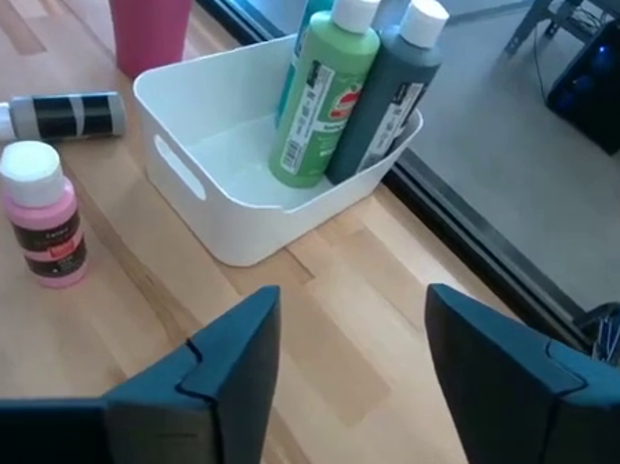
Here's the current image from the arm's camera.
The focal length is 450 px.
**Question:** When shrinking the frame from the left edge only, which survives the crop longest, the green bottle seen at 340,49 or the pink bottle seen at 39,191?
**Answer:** the green bottle

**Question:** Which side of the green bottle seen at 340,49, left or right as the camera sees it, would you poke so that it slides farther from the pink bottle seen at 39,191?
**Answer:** left

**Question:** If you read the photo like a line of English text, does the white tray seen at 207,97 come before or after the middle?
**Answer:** before

